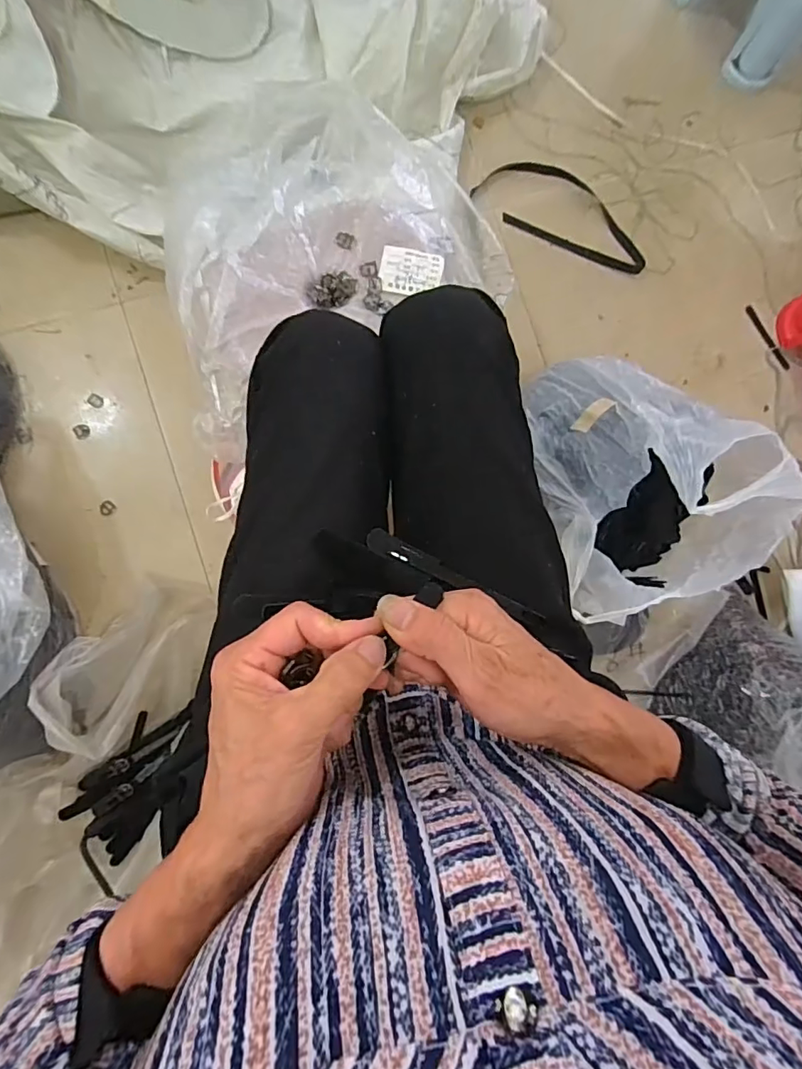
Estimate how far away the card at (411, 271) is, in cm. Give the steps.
Opposite edges: (378, 270), (444, 270)
Actual size ≈ 7.9 cm
Size in pixels = 444 - 378 = 66 px
Focal length ≈ 510 px
Depth = focal length * actual size / size in pixels = 510 * 7.9 / 66 = 61.0 cm
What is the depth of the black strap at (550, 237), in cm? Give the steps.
Opposite edges: (472, 187), (646, 265)
Actual size ≈ 31.4 cm
Size in pixels = sqrt((646 - 472)^2 + (265 - 187)^2) = 191 px
Depth = focal length * actual size / size in pixels = 510 * 31.4 / 191 = 83.8 cm
